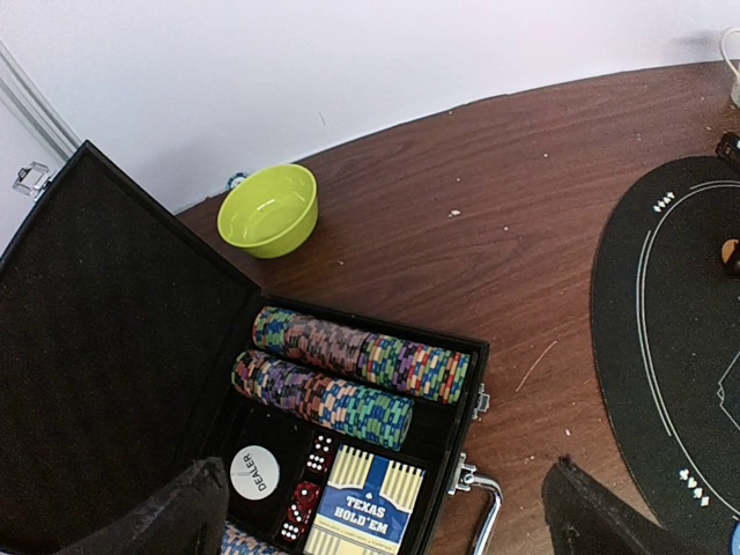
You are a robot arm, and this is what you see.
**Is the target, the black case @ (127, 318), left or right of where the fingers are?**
left

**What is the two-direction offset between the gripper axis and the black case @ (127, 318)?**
left 198 millimetres, down 42 millimetres

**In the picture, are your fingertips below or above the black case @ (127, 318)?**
below

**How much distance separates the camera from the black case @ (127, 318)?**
255 millimetres

